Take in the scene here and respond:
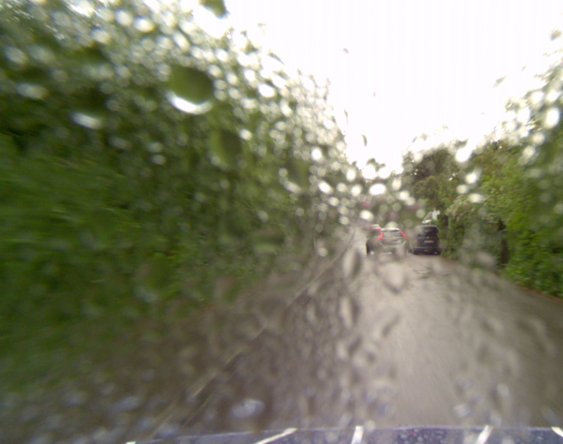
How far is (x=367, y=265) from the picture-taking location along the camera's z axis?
1736 centimetres

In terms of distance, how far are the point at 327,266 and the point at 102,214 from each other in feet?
39.9

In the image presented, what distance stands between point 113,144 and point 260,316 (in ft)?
11.7

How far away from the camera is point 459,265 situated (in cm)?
1444

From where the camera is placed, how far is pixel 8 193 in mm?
4231

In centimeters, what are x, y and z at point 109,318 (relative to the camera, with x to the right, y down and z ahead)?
(-198, 118, 513)

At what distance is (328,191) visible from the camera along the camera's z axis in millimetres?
21469

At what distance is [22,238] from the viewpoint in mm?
4049

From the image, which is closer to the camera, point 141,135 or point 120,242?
point 120,242

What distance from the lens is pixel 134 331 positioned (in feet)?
18.4

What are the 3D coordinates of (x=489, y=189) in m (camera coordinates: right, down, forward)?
(6.90, -1.11, 11.53)

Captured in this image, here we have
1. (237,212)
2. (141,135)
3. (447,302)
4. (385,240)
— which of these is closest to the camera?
(141,135)

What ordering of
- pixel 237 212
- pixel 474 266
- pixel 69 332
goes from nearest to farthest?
pixel 69 332 < pixel 237 212 < pixel 474 266

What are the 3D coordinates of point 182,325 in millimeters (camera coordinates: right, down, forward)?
(-1553, 1736, 6809)

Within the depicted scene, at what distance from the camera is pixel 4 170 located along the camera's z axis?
5.13m

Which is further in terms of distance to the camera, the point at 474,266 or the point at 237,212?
the point at 474,266

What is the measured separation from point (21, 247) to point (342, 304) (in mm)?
5978

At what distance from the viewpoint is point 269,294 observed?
966 cm

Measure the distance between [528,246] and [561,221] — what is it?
172 centimetres

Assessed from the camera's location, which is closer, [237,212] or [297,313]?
[297,313]

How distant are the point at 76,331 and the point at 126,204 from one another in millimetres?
2490

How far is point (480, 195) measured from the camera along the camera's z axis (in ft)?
41.3

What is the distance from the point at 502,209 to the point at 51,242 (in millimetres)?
11611
